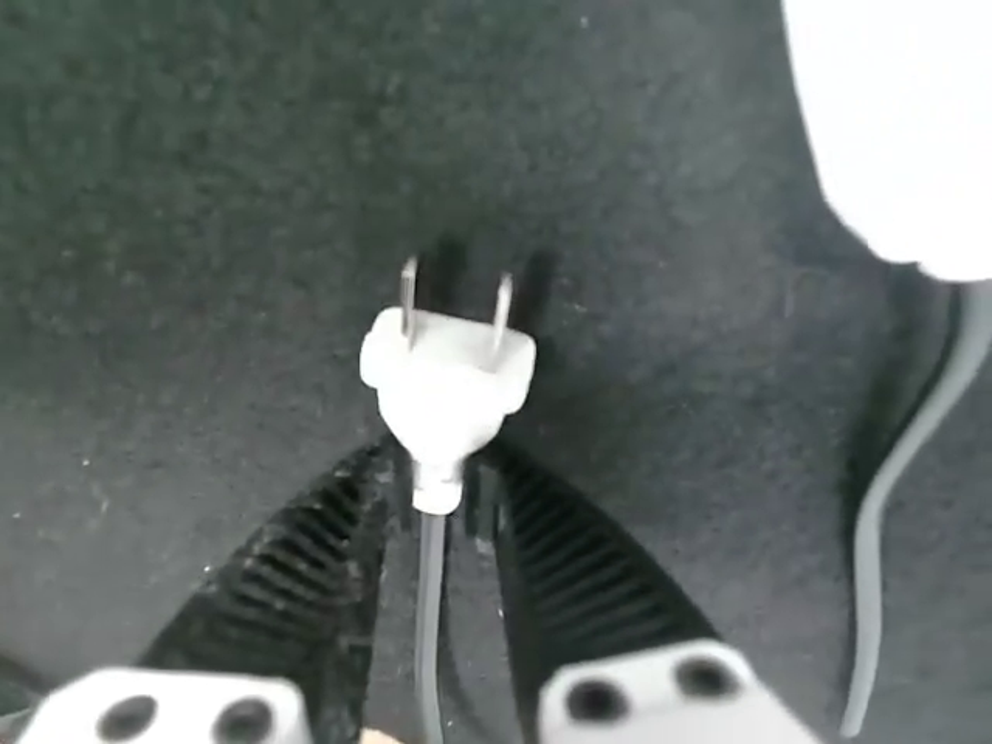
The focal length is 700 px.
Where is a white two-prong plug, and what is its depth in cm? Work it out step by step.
Location: (450, 375)
Edge pixels: (365, 338), (506, 416)
Size in pixels = sqrt((506 - 365)^2 + (416 - 338)^2) = 161 px
Actual size ≈ 2.4 cm
Distance = focal length * actual size / size in pixels = 700 * 2.4 / 161 = 10.4 cm
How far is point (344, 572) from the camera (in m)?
0.096
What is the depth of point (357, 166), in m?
0.094
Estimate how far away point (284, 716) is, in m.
0.073
